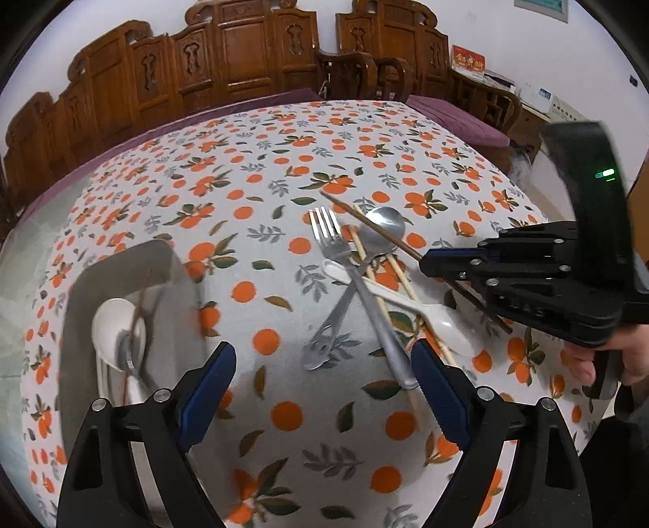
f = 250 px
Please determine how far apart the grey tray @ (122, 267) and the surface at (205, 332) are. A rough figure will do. Roughly 0.10m.
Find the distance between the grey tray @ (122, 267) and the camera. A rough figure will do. Roughly 0.17m.
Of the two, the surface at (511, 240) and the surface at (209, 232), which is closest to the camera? The surface at (511, 240).
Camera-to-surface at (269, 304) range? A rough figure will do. Roughly 0.20m.
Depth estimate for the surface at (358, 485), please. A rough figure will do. Roughly 0.12m.
